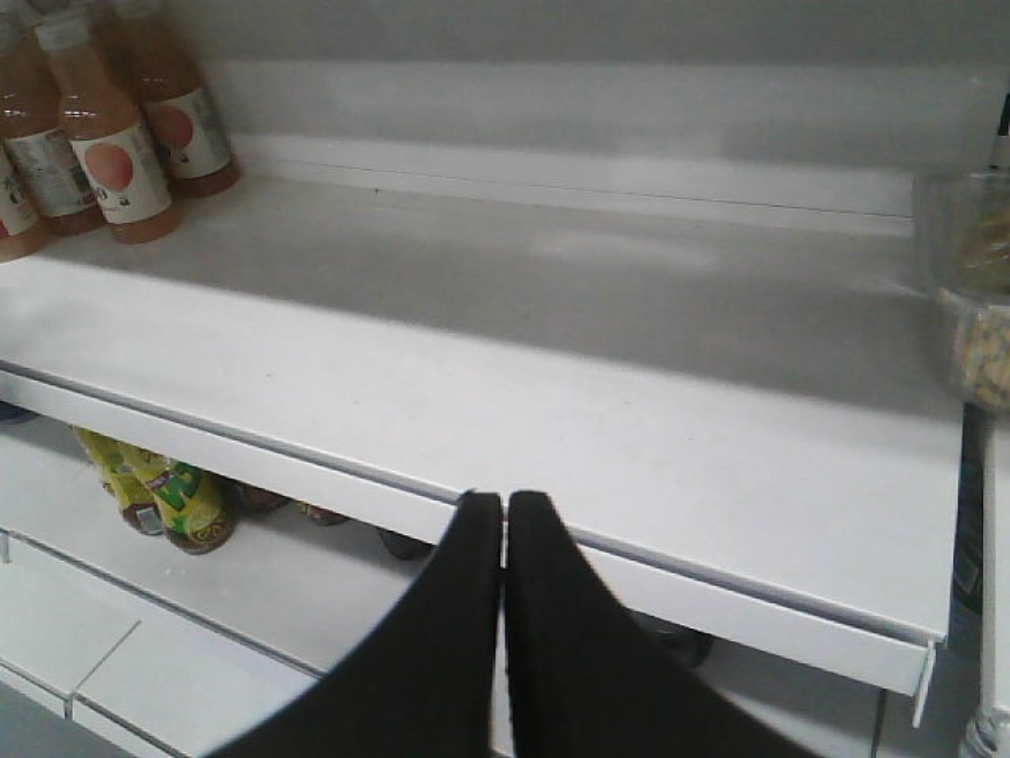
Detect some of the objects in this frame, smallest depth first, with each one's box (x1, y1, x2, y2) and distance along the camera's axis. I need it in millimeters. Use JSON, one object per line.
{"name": "clear plastic container", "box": [914, 172, 1010, 414], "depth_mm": 400}
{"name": "orange juice bottle", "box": [36, 9, 180, 243], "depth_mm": 681}
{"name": "orange juice bottle", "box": [0, 14, 104, 235], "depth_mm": 725}
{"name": "orange juice bottle", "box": [0, 150, 49, 262], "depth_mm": 741}
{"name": "orange juice bottle", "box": [115, 0, 240, 197], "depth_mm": 793}
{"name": "yellow green bottle", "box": [74, 428, 163, 535], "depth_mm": 818}

